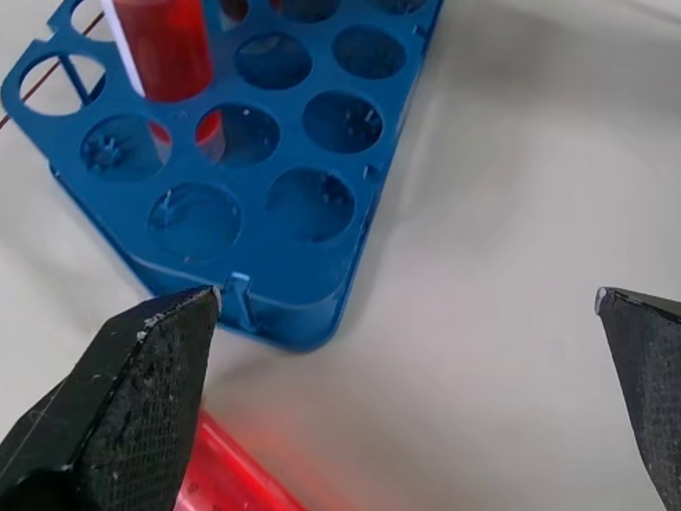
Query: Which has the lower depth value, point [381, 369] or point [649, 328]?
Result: Point [649, 328].
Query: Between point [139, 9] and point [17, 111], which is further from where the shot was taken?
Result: The more distant is point [17, 111].
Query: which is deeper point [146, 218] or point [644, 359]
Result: Point [146, 218].
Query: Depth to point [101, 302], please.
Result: The depth is 20.4 centimetres.
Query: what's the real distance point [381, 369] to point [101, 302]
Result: Roughly 10.6 centimetres in a straight line.
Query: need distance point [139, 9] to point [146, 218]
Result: They're about 6.0 centimetres apart.
